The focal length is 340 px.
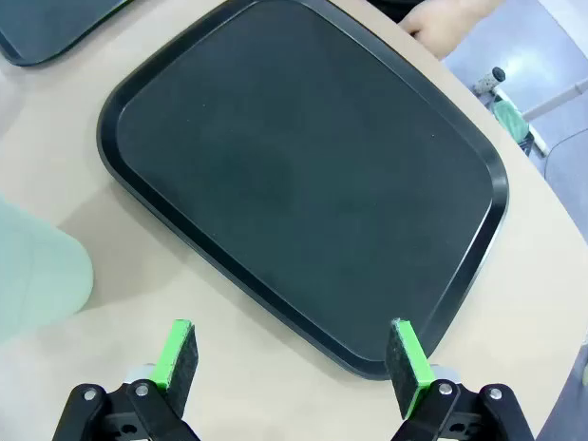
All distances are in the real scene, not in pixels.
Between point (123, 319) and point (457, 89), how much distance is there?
15.66 inches

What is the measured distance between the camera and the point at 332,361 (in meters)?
0.26

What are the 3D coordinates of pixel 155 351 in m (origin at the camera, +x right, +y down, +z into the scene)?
(-0.106, 0.100, 0.235)

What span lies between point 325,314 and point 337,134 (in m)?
0.15

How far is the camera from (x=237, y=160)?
268 mm

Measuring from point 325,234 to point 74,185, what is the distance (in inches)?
8.31

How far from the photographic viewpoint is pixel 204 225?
25.5 centimetres

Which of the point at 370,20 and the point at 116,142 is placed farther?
the point at 370,20

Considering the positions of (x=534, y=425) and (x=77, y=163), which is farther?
(x=534, y=425)

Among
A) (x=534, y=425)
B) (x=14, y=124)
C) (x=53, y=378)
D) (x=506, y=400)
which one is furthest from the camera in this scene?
(x=534, y=425)

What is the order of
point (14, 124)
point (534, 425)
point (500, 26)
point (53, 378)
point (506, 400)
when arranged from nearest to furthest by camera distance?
point (506, 400) → point (53, 378) → point (14, 124) → point (534, 425) → point (500, 26)

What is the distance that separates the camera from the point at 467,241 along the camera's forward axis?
0.987 feet

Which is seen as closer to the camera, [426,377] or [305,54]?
[426,377]

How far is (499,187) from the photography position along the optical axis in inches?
12.39

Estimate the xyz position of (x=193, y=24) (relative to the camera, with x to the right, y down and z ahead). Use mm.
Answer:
(-93, -181, 271)

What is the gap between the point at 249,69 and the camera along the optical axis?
283 mm

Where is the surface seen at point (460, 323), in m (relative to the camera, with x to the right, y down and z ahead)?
(0.158, 0.097, 0.290)

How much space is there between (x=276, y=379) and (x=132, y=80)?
0.896ft

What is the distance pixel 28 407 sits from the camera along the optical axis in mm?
199

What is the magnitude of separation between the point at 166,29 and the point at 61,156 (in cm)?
15.2

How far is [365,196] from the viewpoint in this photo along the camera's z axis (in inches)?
11.24

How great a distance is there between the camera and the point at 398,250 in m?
0.28

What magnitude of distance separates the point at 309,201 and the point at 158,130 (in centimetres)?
13.7
